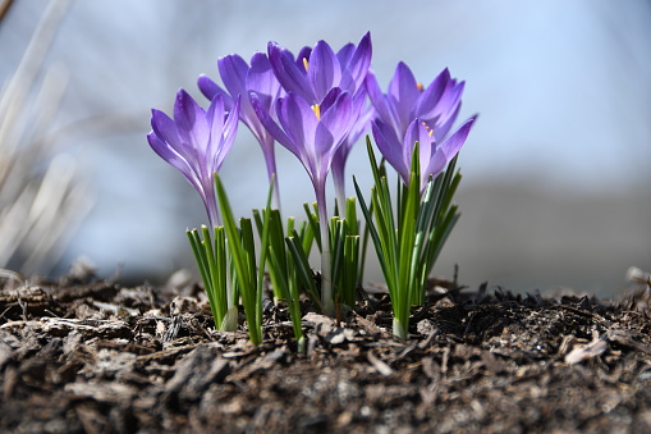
[request] The crocus petal at [403, 95] is how far from the camera? No need to be exact. Don't use digits.
[reply] Thirty-six centimetres.
[request] The clump of crocuses is how far from the camera? No need to be exact. Don't use digits.
[reply] Thirty-three centimetres.
[request] The spot at pixel [627, 373] is how far from the camera? No need to be exact. Don't use digits.
[reply] Thirty-one centimetres.
[request] The purple crocus flower at [315, 149] is how far from the camera? No need to be exact. Don't use digits.
[reply] Thirty-three centimetres.
